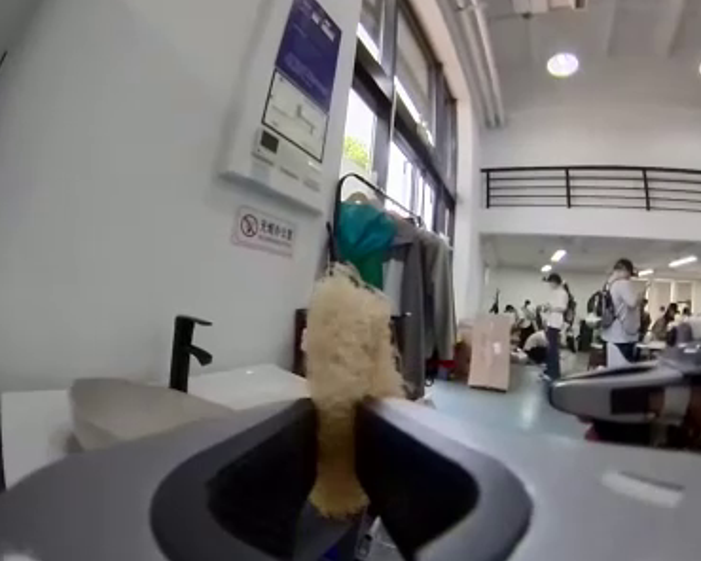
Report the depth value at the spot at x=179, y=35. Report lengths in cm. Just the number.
49.9
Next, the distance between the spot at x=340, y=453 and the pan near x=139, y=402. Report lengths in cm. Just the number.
50.7
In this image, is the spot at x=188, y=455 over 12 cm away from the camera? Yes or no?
No
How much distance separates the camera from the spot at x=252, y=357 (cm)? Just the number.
84.0
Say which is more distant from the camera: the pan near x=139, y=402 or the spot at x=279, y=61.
spot at x=279, y=61
